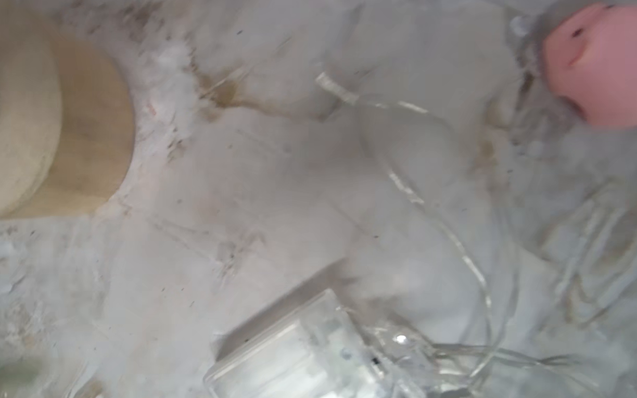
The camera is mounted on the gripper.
Q1. From where this photo was taken, how far away is point (417,358)?
A1. ~17.0 cm.

Q2. distance from camera to point (90,315)?
A2. ~18.4 cm.

Q3. Looking at this photo, what's the depth of point (457,328)?
A3. ~16.8 cm.

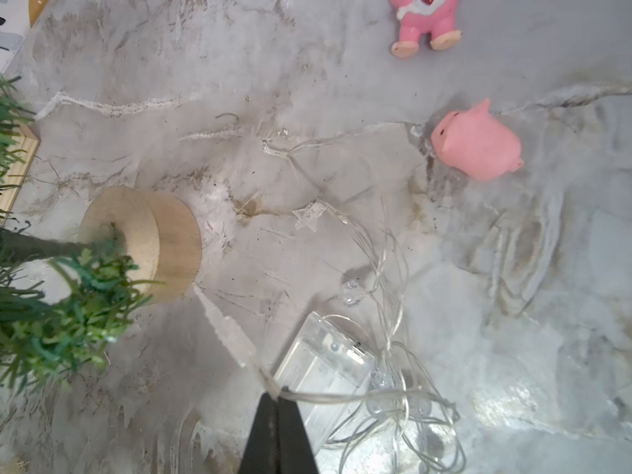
Q4. From where this photo was taken, how far away is the pink pig toy @ (477,145)?
A4. ~17.4 cm.

Q5. distance from camera to point (568,221)?
A5. ~18.3 cm.

Q6. Looking at this photo, what's the depth of point (578,186)?
A6. ~18.3 cm.

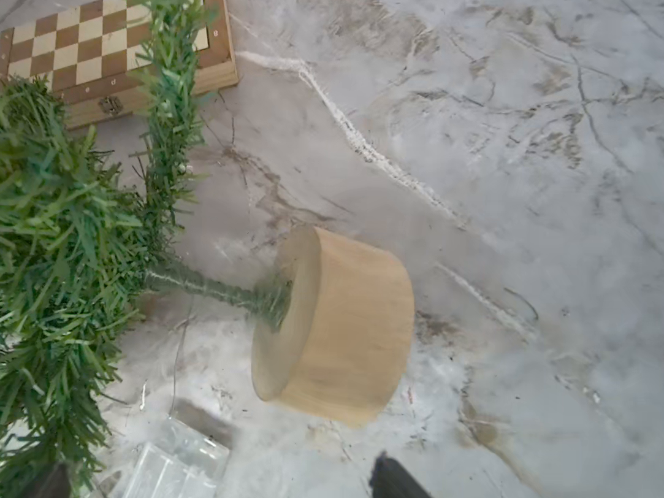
Q7. From where this photo was taken, how far away is the chessboard @ (100,42)?
A7. ~35.0 cm.

Q8. distance from camera to point (308,103)?
A8. ~36.0 cm.

Q9. Looking at this photo, what's the depth of point (453,365)?
A9. ~28.7 cm.

